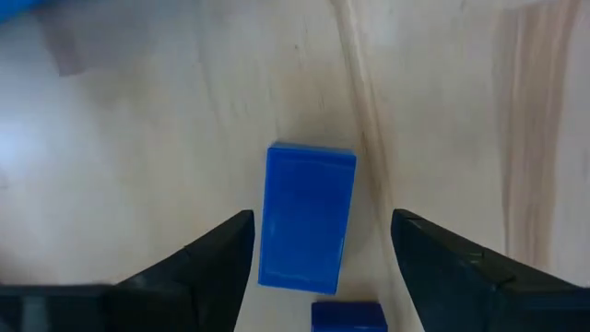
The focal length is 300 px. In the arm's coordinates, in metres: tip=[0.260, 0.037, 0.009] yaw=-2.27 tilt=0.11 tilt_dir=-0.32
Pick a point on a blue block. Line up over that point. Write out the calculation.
Blue block: at (307, 215)
Spot straight below the gripper: (324, 215)
Gap right in the picture: about -0.006 m
Gap up in the picture: about 0.000 m
Picture right, in the arm's axes = (cos(yaw), sin(yaw)) = (cos(-2.27), sin(-2.27)) = (-0.644, -0.765)
Picture up, in the arm's axes = (-sin(yaw), cos(yaw)) = (0.765, -0.644)
Move = gap right * picture right + gap up * picture up = -0.006 * (-0.644, -0.765) + 0.000 * (0.765, -0.644) = (0.004, 0.005) m
Goal = tip + move = (0.260, 0.037) + (0.004, 0.005) = (0.264, 0.042) m
Distance to move = sqrt(0.004^2 + 0.005^2) = 0.006 m
Lined up before the move (within 0.02 m)? 0.006 < 0.02, so yes
